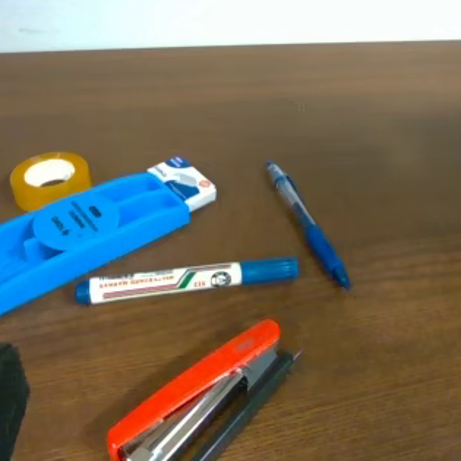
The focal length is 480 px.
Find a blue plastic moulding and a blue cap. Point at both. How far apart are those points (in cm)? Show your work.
Blue plastic moulding: pixel (22, 258), depth ≈ 28.9 cm
Blue cap: pixel (272, 270), depth ≈ 31.1 cm
Difference across the image ≈ 15.4 cm
Depth difference = 31.1 - 28.9 = 2.2 cm
Total distance = √(difference across the image² + depth difference²) = √(15.4² + 2.2²) = 15.6 cm
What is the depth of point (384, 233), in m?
0.37
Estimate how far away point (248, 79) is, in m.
0.55
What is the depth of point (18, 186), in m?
0.34
